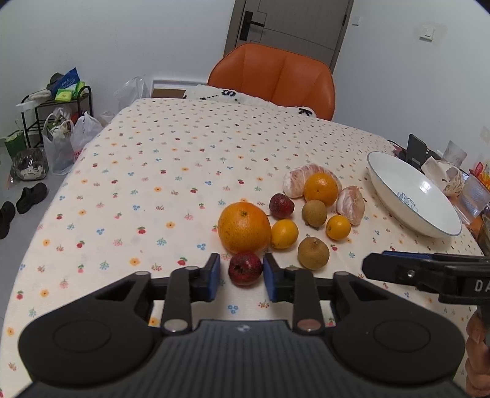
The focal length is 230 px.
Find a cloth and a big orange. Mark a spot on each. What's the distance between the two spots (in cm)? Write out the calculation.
Cloth: pixel (201, 91), depth ≈ 71.8 cm
Big orange: pixel (244, 227), depth ≈ 16.3 cm
Gap across the image ≈ 43.4 cm
Depth gap = 71.8 - 16.3 = 55.5 cm
Distance = √(gap across the image² + depth gap²) = √(43.4² + 55.5²) = 70.5 cm
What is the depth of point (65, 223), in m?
0.159
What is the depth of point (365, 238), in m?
0.226
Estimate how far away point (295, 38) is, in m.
1.323
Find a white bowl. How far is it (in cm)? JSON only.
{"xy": [412, 198], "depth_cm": 32.2}
